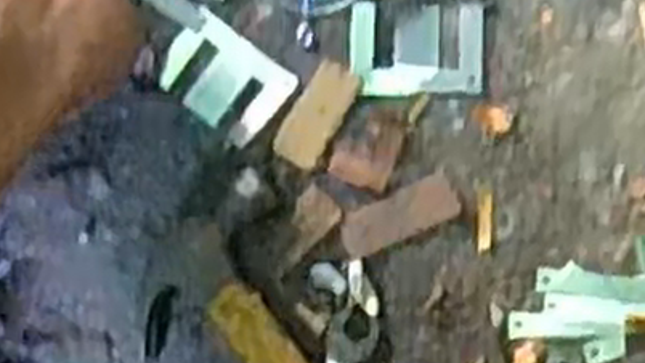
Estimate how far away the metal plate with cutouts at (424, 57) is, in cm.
63.1
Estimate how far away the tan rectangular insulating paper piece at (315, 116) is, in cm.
63.4
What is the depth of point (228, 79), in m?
0.642
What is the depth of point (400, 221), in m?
0.623
